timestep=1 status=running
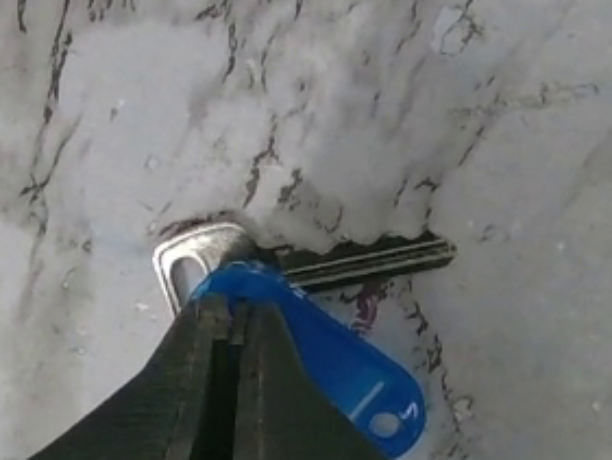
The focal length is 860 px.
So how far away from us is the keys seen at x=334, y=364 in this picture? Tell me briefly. 14.9 centimetres.
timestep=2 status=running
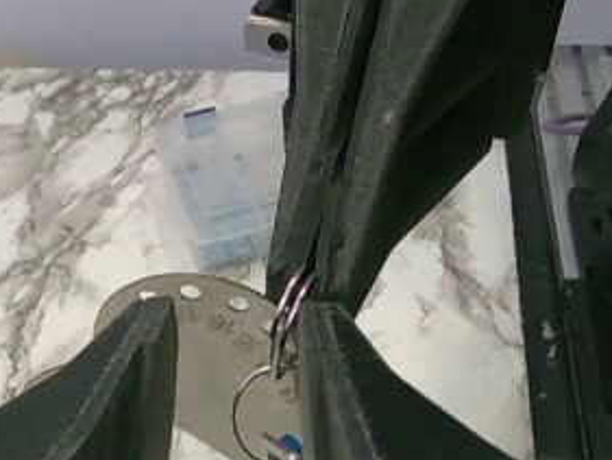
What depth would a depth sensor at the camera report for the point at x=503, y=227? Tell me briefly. Roughly 61.3 centimetres.
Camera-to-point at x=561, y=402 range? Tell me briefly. I'd say 49.9 centimetres.
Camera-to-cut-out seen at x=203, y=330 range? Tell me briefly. Estimated at 16.6 centimetres.
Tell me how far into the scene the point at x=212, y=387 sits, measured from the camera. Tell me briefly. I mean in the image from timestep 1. Looks like 10.2 centimetres.
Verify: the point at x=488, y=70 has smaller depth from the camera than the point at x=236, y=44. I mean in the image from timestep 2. yes
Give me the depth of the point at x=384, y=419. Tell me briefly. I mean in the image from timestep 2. Close to 9.1 centimetres.
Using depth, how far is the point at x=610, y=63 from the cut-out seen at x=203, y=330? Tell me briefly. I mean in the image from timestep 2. Approximately 69.2 centimetres.
